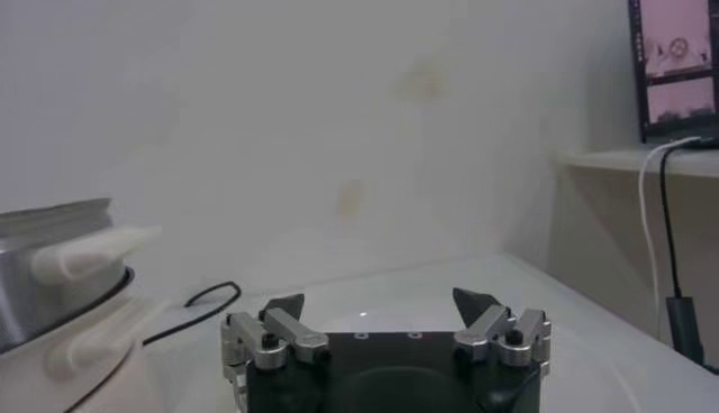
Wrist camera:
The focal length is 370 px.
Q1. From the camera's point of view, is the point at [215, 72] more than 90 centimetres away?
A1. no

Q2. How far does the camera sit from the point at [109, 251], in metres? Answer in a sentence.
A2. In this image, the depth of the point at [109, 251] is roughly 0.24 metres.

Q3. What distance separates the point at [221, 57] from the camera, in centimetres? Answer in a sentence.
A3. In camera coordinates, the point at [221, 57] has a depth of 59 centimetres.

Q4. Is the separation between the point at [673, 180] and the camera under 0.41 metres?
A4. no

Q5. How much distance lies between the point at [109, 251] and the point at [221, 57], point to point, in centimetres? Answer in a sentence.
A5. distance from the point at [109, 251] to the point at [221, 57] is roughly 45 centimetres

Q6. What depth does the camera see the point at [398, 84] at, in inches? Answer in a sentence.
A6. From where the picture was taken, the point at [398, 84] is about 25 inches away.

